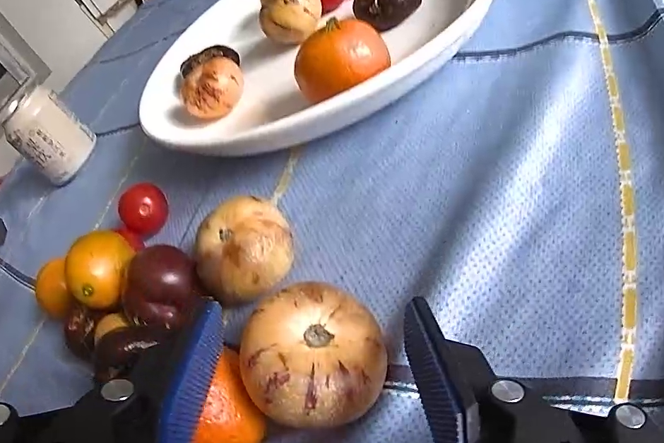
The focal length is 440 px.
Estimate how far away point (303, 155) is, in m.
0.22
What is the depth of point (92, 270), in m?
0.17
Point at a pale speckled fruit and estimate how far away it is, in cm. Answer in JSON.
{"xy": [313, 355], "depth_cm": 11.3}
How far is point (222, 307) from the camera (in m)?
0.18
